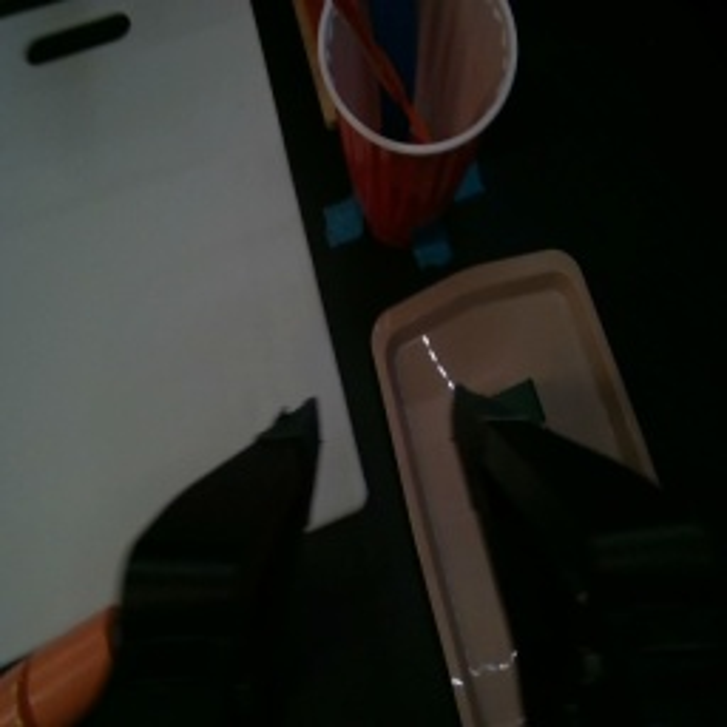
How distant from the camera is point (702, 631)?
0.069 metres

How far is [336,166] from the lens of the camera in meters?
0.327

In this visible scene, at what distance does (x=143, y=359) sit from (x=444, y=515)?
0.210 metres

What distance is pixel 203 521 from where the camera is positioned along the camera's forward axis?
8.0 centimetres

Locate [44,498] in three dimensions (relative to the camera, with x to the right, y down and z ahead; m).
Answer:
(-0.200, 0.062, 0.272)

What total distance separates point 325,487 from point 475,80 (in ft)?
0.636

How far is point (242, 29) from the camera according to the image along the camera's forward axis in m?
0.355

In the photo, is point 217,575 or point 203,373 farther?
point 203,373

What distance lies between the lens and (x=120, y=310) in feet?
0.986

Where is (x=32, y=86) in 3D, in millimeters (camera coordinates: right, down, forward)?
(-259, -161, 341)

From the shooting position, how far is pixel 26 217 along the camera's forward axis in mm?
316

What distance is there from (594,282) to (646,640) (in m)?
0.276

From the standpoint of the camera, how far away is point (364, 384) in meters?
0.291

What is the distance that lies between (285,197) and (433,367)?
141mm

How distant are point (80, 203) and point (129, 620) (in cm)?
32.4

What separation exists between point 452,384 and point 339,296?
0.088m

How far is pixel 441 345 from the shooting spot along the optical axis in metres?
0.298

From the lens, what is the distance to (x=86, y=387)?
288mm

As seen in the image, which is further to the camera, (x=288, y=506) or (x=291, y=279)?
(x=291, y=279)

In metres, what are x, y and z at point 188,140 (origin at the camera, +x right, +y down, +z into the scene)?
(-0.134, -0.126, 0.332)

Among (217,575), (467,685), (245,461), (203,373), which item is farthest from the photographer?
(203,373)

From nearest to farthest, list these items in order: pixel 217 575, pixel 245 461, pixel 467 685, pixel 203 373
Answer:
pixel 217 575, pixel 245 461, pixel 467 685, pixel 203 373

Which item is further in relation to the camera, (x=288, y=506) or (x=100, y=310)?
(x=100, y=310)
